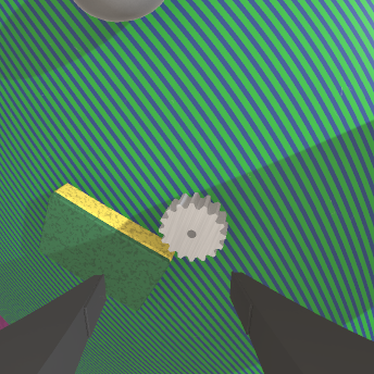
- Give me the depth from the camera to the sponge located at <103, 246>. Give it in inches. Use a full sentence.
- The range from the camera to the sponge located at <103, 246> is 8.6 inches.
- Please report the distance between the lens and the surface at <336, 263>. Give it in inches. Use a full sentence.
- The distance between the lens and the surface at <336, 263> is 8.2 inches.
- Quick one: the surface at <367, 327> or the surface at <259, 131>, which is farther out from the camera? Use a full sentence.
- Of the surface at <259, 131> and the surface at <367, 327>, the more distant from the viewpoint is the surface at <367, 327>.
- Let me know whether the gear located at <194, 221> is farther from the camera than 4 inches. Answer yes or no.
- Yes.
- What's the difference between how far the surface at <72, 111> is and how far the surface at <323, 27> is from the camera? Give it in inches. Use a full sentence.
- Behind the surface at <323, 27>, at a greater camera distance, sits the surface at <72, 111>, by 2.3 inches.
